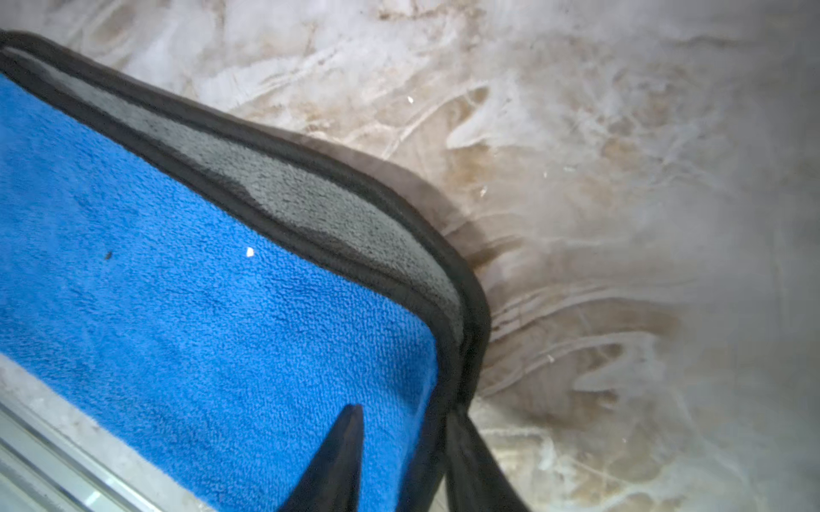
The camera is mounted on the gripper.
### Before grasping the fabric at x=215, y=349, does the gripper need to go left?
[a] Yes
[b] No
[a] Yes

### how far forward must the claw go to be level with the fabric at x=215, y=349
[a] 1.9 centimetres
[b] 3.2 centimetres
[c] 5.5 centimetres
[b] 3.2 centimetres

